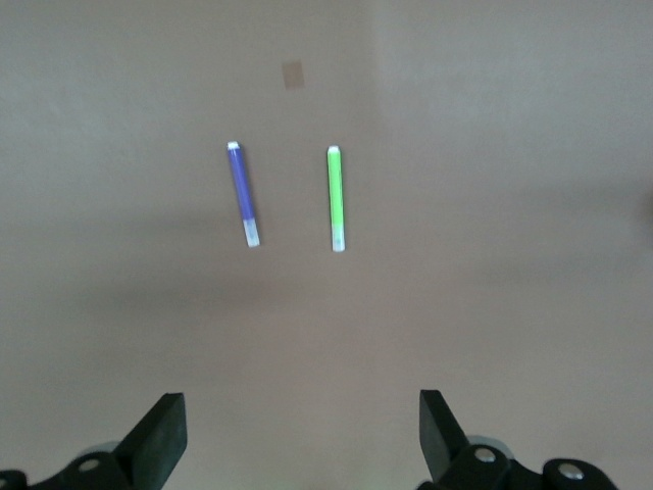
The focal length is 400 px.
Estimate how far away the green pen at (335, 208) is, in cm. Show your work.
Actual size ≈ 13.5 cm
Edge pixels: (333, 146), (338, 251)
Size in pixels = √((338 − 333)² + (251 − 146)²) = 105 px
Distance = focal length × actual size ÷ size in pixels = 400 × 13.5 ÷ 105 = 51.4 cm
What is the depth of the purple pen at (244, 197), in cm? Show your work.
Actual size ≈ 13.6 cm
Edge pixels: (232, 141), (255, 246)
Size in pixels = √((255 − 232)² + (246 − 141)²) = 107 px
Distance = focal length × actual size ÷ size in pixels = 400 × 13.6 ÷ 107 = 50.8 cm
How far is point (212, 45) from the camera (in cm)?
46.3
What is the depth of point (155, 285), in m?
0.539
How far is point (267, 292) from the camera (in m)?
0.542
